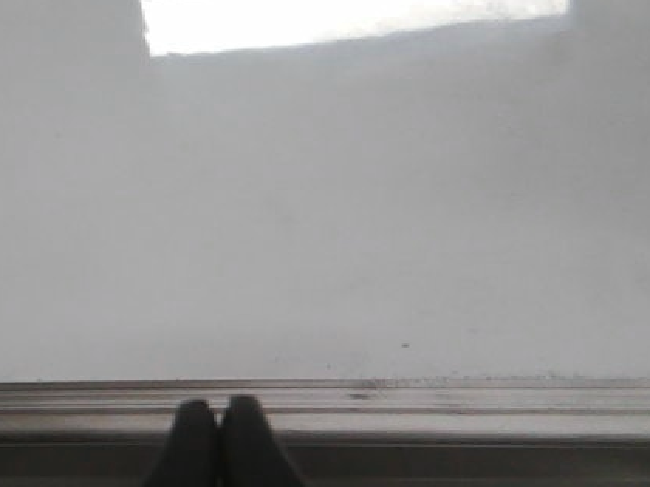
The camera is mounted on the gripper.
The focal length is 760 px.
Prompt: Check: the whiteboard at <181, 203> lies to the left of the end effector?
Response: yes

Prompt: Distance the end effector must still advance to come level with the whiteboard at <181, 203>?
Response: It's 16.1 centimetres.

